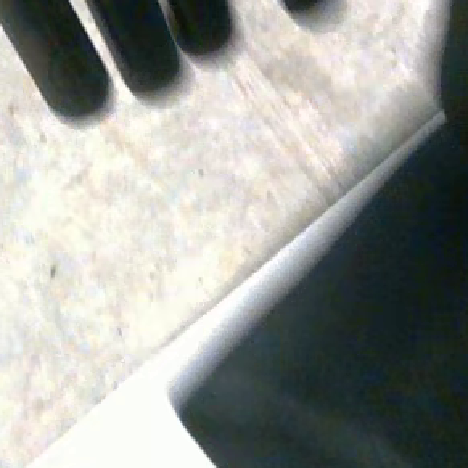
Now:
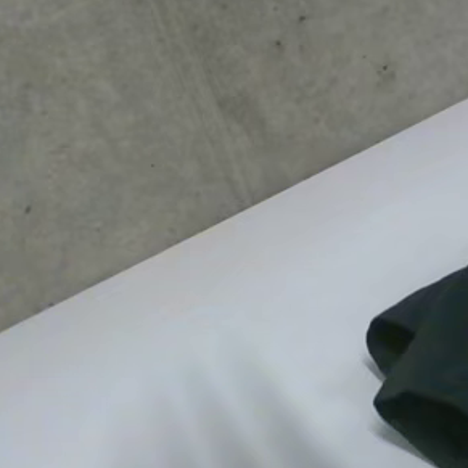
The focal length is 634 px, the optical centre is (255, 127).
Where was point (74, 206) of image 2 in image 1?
[113, 251]
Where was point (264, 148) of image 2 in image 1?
[337, 115]
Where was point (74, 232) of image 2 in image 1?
[122, 285]
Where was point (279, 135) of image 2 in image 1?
[351, 94]
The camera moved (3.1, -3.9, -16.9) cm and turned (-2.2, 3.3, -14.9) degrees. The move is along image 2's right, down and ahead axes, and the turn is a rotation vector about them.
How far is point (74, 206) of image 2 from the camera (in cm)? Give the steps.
Match in image 1: (113, 251)
Lens distortion: small
Without the rotation = (113, 251) rotated by (2.2, -3.3, 14.9) degrees = (51, 182)
Parallax in y = 182 − 206 = -24 px
Pixels from centre = 182 − 127 = 55 px
Depth = (focal length × move down − pixels from centre × move ahead) ÷ parallax = (634 × (-3.9) − 55 × (-16.9)) ÷ (-24) = (-2472.6 − (-929.5)) ÷ (-24) = -1543.1 ÷ (-24) = 64.3 cm
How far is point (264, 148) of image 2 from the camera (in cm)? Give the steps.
Match in image 1: (337, 115)
Lens distortion: small
Without the rotation = (337, 115) rotated by (2.2, -3.3, 14.9) degrees = (304, 108)
Parallax in x = 304 − 264 = 40 px
Pixels from centre = 304 − 255 = 49 px
Depth = (focal length × move right − pixels from centre × move ahead) ÷ parallax = (634 × 3.1 − 49 × (-16.9)) ÷ 40 = (1965.4 − (-828.1)) ÷ 40 = 2793.5 ÷ 40 = 69.8 cm
